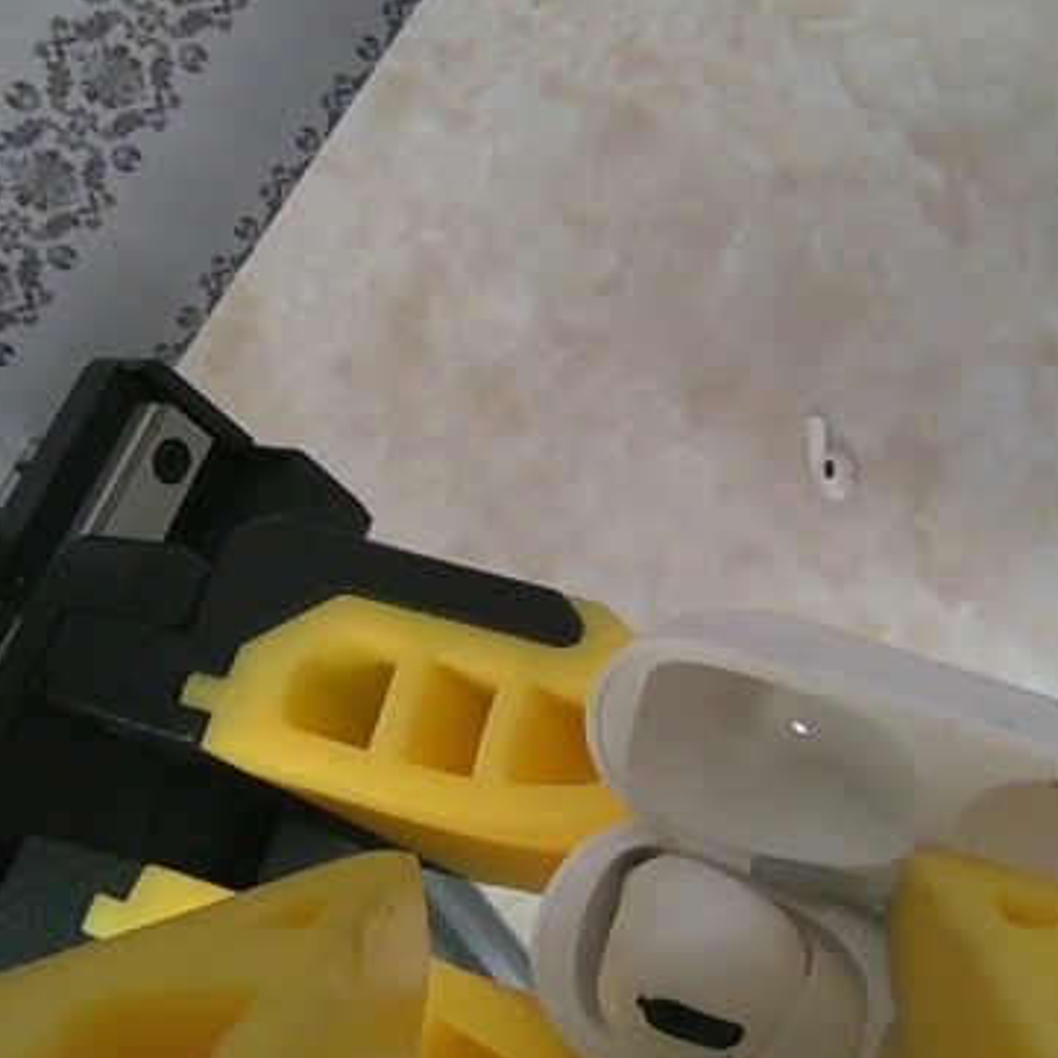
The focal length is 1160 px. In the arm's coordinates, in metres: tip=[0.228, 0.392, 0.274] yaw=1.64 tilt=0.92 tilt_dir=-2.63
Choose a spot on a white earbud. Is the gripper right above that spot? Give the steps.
White earbud: at (710, 965)
Spot straight below the gripper: (664, 908)
Offset right in the picture ≈ 0.005 m
Offset up in the picture ≈ -0.004 m
Picture right, in the arm's axes = (cos(yaw), sin(yaw)) = (cos(1.64), sin(1.64)) = (-0.069, 0.998)
Picture up, in the arm's axes = (-sin(yaw), cos(yaw)) = (-0.998, -0.069)
Move = offset right × picture right + offset up × picture up = 0.005 × (-0.069, 0.998) + (-0.004) × (-0.998, -0.069) = (0.004, 0.005) m
New position = tip + move = (0.228, 0.392) + (0.004, 0.005) = (0.232, 0.397) m
Distance to move = √(0.004² + 0.005²) = 0.006 m
Lined up (within 0.02 m)? 0.006 < 0.02, so yes
